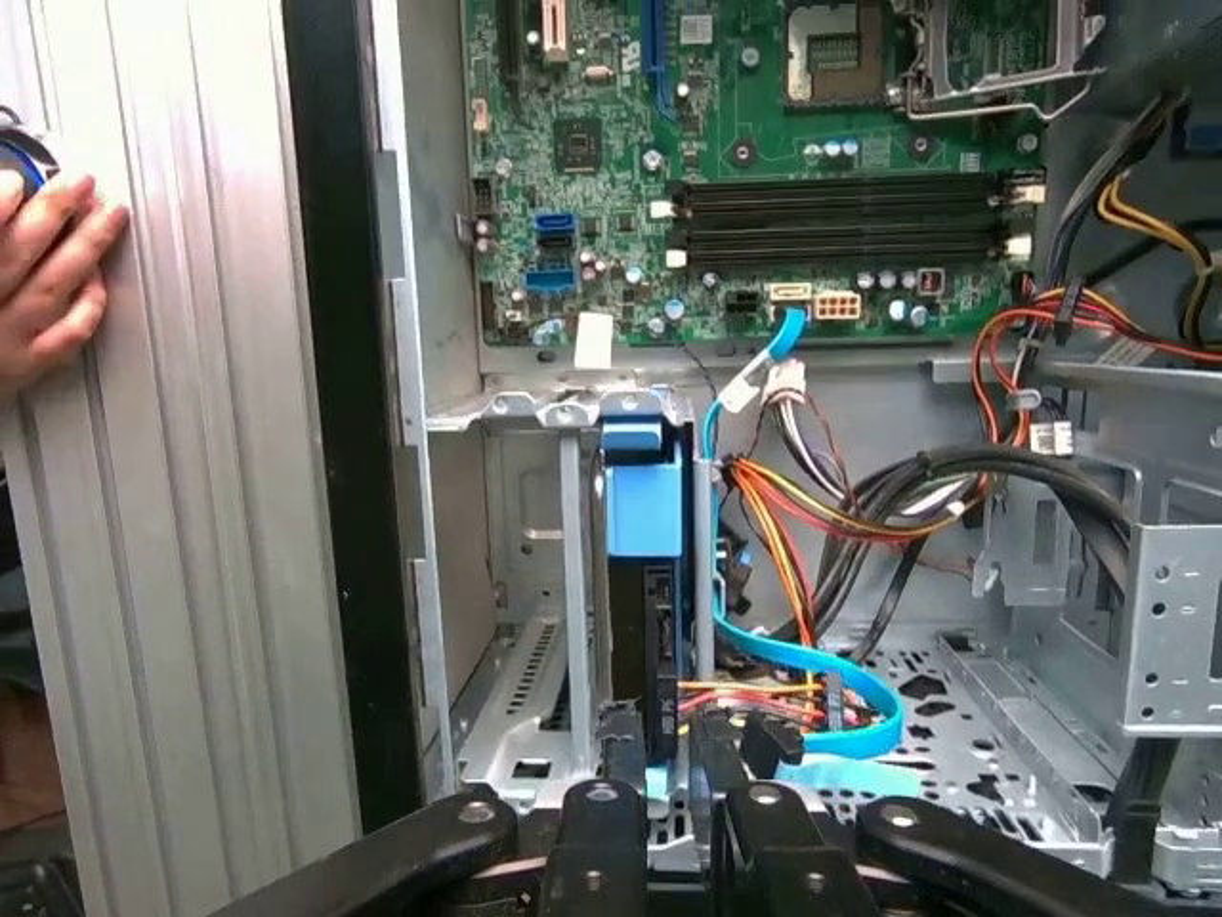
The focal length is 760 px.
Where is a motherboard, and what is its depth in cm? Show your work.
Location: (697, 167)
Endpoints: (472, 173), (1041, 173)
Span in the image = 1041 - 472 = 569 px
Physical span ≈ 24.2 cm
Distance from the camera = focal length · physical span / span in the image = 760 · 24.2 / 569 = 32.3 cm
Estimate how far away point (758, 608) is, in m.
0.376
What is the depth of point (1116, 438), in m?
0.268
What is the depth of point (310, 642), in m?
0.404
